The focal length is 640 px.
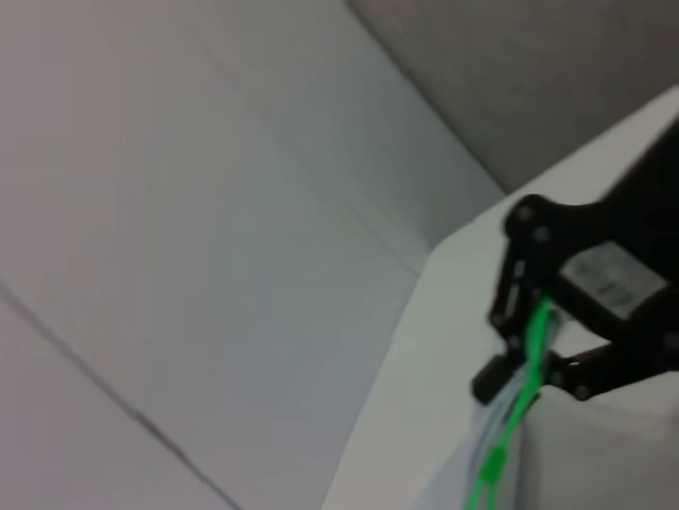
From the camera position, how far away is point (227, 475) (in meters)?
0.465

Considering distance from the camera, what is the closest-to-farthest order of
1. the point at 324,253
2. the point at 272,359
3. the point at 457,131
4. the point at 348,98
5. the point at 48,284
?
1. the point at 48,284
2. the point at 272,359
3. the point at 324,253
4. the point at 348,98
5. the point at 457,131

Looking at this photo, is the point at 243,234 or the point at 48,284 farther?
the point at 243,234

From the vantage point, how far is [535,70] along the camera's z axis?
1.045m

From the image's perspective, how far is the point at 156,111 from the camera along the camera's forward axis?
609 mm

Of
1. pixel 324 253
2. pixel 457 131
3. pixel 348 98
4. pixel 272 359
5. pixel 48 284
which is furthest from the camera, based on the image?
pixel 457 131

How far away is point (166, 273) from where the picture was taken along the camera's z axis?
51.8cm

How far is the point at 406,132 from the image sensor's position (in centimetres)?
99.8

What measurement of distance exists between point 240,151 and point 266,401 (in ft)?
0.893

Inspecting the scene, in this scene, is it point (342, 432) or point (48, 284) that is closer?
point (48, 284)

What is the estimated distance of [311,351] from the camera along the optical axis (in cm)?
59.7

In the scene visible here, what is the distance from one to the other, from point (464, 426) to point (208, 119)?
0.396m

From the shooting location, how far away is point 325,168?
0.778 meters

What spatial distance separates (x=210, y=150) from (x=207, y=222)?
0.093 metres

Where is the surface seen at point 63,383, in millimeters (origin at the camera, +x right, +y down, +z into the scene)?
(-169, 79, 409)

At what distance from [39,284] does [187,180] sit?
193mm

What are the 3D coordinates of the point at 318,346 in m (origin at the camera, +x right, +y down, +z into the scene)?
(-0.013, 0.084, 0.607)

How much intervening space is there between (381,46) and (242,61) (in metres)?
0.402

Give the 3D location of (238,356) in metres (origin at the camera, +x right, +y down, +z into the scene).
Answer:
(-0.077, 0.081, 0.530)

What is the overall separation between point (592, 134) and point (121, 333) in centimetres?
88.3

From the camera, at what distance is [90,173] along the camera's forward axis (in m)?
0.508

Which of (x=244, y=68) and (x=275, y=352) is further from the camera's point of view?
(x=244, y=68)

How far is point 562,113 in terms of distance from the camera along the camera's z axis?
1.070 meters
